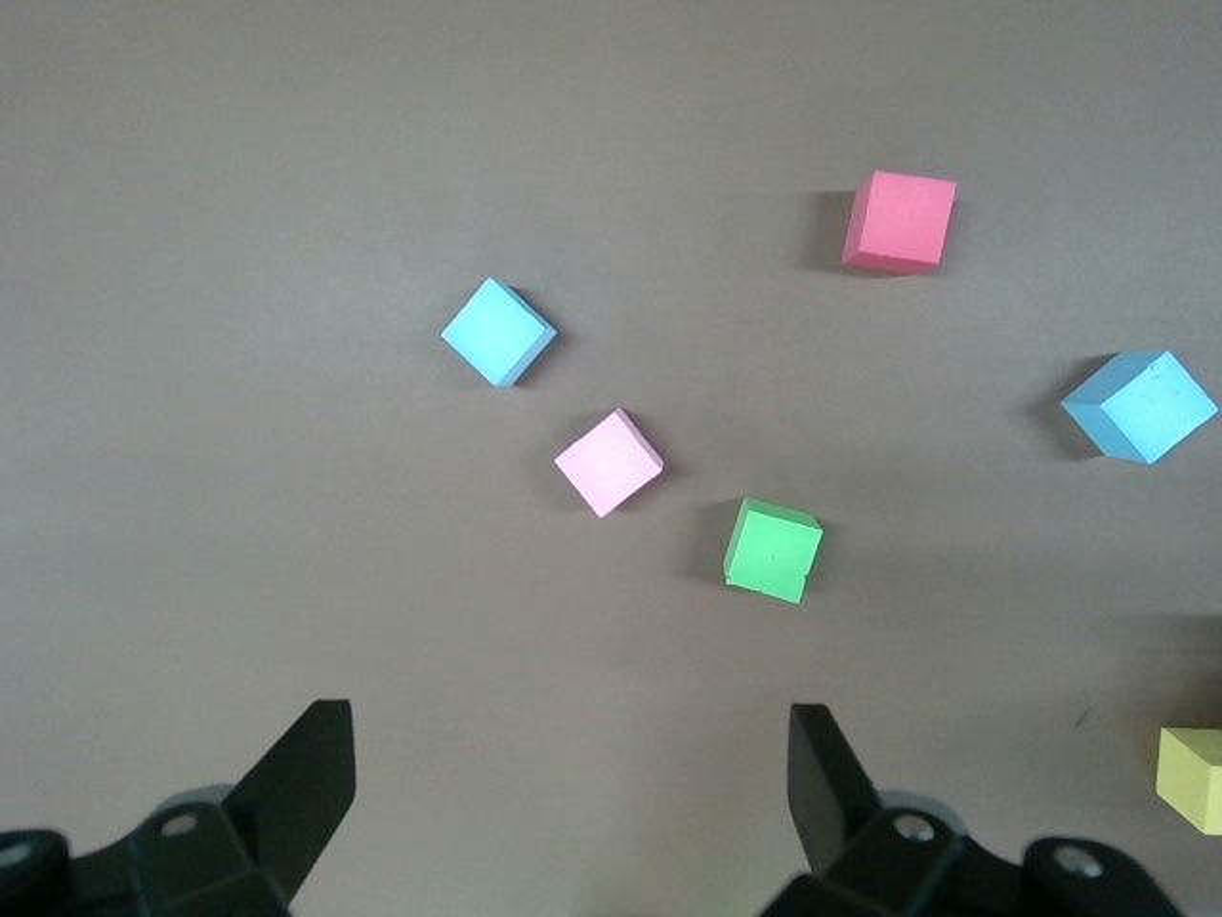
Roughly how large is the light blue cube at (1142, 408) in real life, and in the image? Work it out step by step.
Real size ≈ 8.0 cm
Endpoints: (1105, 365), (1174, 446)
Size in pixels = sqrt((1174 - 1105)^2 + (446 - 365)^2) = 106 px
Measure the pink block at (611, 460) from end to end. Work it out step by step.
Real size ≈ 6.6 cm
Endpoints: (576, 489), (642, 437)
Size in pixels = sqrt((642 - 576)^2 + (489 - 437)^2) = 84 px
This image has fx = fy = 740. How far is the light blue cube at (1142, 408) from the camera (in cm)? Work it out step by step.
Depth = focal length * real size / size in pixels = 740 * 8.0 / 106 = 55.8 cm
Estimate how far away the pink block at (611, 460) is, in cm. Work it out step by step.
Depth = focal length * real size / size in pixels = 740 * 6.6 / 84 = 58.1 cm
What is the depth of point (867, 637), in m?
0.643
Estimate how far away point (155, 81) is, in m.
0.627
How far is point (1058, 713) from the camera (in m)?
0.638
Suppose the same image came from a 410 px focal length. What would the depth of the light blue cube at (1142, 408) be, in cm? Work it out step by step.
Depth = focal length * real size / size in pixels = 410 * 8.0 / 106 = 30.9 cm
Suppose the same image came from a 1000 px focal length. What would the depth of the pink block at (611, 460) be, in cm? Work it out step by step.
Depth = focal length * real size / size in pixels = 1000 * 6.6 / 84 = 78.6 cm
